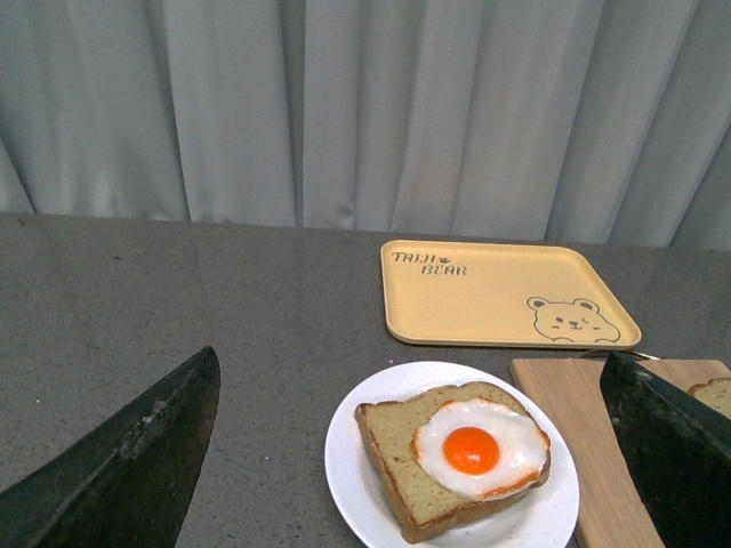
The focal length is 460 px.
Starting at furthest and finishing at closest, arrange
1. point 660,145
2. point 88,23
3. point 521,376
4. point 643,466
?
point 660,145 > point 88,23 > point 521,376 > point 643,466

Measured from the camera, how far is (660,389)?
0.083 meters

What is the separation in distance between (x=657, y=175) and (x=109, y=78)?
0.821 meters

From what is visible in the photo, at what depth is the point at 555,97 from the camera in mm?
620

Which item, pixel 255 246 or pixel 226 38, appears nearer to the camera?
pixel 226 38

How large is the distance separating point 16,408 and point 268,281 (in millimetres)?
299

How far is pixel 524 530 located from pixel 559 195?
1.836 ft

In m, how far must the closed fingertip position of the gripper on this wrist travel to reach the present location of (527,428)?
0.281

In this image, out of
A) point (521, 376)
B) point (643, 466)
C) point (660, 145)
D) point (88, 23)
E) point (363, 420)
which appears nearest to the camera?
point (643, 466)

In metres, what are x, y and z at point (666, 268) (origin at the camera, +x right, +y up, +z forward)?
(0.474, 0.019, 0.711)

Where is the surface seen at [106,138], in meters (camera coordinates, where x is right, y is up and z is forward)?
(-0.374, 0.207, 0.656)

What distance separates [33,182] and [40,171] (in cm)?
2.5

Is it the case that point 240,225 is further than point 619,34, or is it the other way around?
point 240,225

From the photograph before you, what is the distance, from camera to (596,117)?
0.658m

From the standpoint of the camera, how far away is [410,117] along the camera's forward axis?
0.633 metres

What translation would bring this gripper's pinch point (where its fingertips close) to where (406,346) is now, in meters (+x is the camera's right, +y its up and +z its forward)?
(0.038, -0.053, 0.418)

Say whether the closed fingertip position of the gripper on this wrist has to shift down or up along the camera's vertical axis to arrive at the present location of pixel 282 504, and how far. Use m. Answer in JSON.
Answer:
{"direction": "down", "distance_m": 0.151}

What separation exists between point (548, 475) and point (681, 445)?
313 millimetres

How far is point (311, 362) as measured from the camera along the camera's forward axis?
1.599ft

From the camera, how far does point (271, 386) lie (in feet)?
1.493

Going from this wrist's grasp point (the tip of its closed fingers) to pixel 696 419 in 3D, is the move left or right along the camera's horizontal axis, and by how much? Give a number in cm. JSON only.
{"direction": "right", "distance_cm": 4.6}

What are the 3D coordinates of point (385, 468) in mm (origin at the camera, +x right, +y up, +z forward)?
(14, -129, 314)

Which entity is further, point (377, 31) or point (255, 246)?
point (255, 246)

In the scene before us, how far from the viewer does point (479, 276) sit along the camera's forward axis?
25.69 inches

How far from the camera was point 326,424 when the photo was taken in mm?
419

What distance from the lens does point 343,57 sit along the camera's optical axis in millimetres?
598

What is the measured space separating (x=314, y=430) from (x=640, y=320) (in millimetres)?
452
